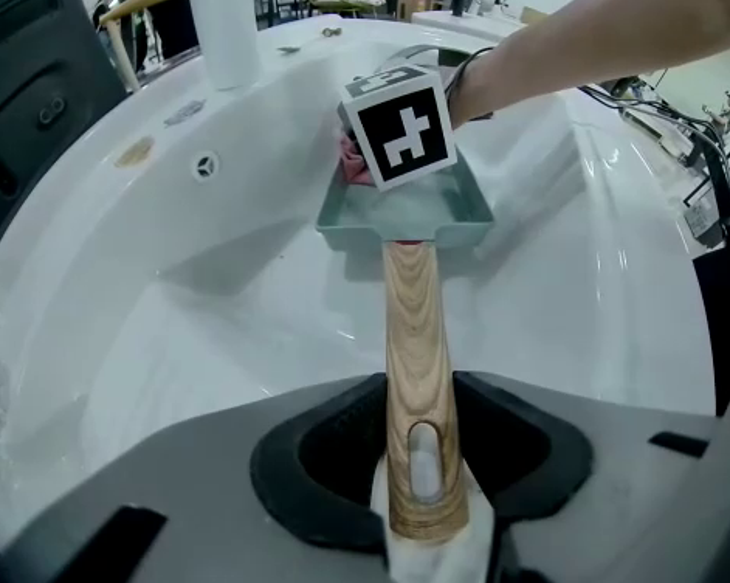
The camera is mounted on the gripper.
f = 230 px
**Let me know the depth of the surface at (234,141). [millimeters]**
About 184 mm.

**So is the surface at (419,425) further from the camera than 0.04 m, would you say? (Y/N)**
Y.

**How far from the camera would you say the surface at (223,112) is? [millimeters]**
About 162 mm.

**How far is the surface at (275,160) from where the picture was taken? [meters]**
About 0.231 m.

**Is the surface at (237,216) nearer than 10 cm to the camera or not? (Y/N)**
N.

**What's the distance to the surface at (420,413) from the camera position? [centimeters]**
About 9.9 cm.

